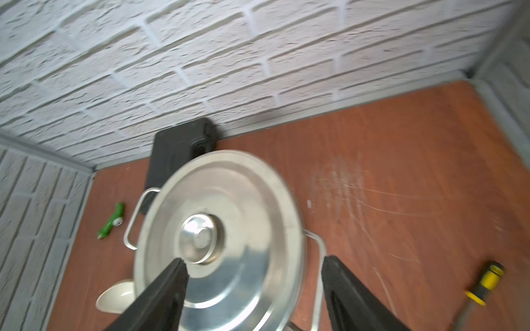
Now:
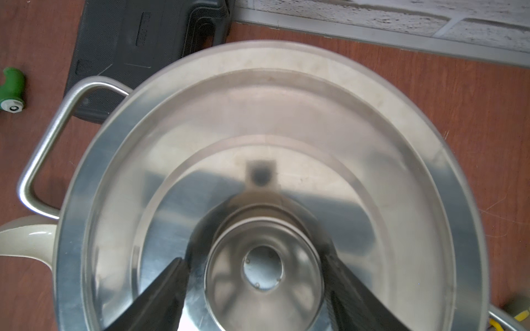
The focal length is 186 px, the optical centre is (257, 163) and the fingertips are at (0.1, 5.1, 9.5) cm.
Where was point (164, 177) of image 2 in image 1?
[167, 216]
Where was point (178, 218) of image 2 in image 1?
[174, 230]
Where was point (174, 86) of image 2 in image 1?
[173, 183]
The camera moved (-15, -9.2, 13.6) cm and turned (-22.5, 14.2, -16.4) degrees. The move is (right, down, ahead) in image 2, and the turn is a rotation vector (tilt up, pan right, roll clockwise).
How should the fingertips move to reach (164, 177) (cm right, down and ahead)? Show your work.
Same point in image 1: (167, 216)
Lens distortion: small, but non-square pixels can throw off triangulation
Estimated depth ≈ 11.0 cm
Right of the camera = (x − centre x) × depth ÷ focal length = (164 − 257) × 11.0 ÷ 186 = -5.5 cm
Down from the camera = (y − centre y) × depth ÷ focal length = (177 − 163) × 11.0 ÷ 186 = 0.8 cm
From the fingertips = (right, down, depth) − fingertips = (-5.5, 0.8, 11.0) − (0.1, 5.1, 9.5) = (-5.6, -4.3, 1.5) cm
Between the fingers? no
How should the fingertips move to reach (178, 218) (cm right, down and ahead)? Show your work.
Same point in image 1: (174, 230)
Lens distortion: small, but non-square pixels can throw off triangulation
Estimated depth ≈ 10.8 cm
Right of the camera ≈ -4.6 cm
Down from the camera ≈ 3.0 cm
From the fingertips = (right, down, depth) − fingertips = (-4.6, 3.0, 10.8) − (0.1, 5.1, 9.5) = (-4.7, -2.1, 1.3) cm
Between the fingers? no
